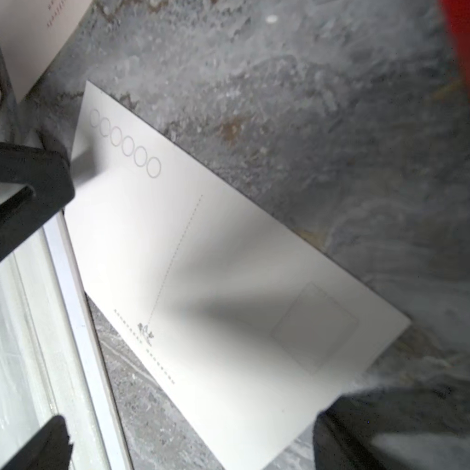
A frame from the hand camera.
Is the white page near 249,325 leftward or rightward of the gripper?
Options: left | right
right
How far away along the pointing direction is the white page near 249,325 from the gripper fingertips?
0.021 meters.
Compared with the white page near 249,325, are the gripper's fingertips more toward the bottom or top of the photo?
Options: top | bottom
bottom
